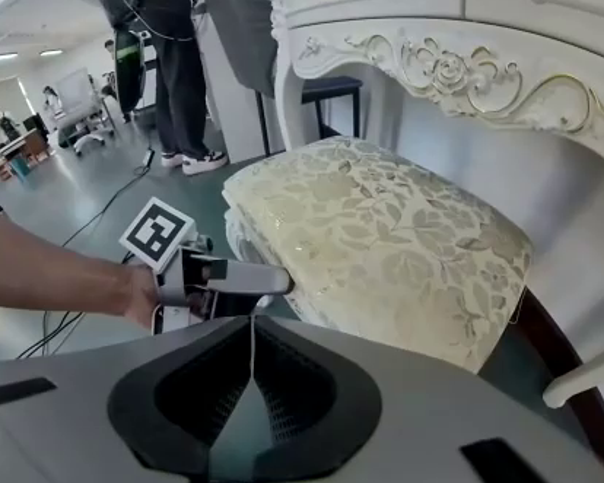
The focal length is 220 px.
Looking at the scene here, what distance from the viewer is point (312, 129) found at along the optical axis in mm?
1182

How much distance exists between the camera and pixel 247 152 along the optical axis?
3.710 ft

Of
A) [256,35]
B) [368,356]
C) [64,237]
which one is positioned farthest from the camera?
[64,237]

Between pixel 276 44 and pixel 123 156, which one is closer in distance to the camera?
pixel 276 44

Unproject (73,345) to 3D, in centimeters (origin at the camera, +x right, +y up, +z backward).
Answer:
(-76.6, -41.1, -50.8)

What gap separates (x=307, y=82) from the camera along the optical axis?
707 mm

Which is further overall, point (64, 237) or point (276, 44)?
point (64, 237)

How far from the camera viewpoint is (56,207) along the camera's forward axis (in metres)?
0.974

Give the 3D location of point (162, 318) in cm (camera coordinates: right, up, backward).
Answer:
(-11.7, -7.1, -16.7)

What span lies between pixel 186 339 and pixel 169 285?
0.326ft

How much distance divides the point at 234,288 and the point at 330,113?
1.213 metres

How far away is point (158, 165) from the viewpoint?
122.0 cm

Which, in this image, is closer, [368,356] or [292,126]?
[368,356]

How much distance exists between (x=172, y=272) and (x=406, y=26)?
32.7cm

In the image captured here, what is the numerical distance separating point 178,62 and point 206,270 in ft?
3.307

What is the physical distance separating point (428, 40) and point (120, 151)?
232.3cm

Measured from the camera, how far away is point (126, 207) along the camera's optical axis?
935mm

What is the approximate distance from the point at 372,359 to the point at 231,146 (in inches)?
47.60

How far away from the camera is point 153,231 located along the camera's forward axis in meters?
0.172

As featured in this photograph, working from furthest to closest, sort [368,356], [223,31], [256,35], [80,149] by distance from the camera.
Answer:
[80,149] > [223,31] > [256,35] > [368,356]

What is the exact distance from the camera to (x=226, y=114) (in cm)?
93.7

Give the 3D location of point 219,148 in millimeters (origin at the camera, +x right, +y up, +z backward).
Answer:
(-533, 613, -1302)

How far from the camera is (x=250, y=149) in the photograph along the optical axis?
3.672 ft
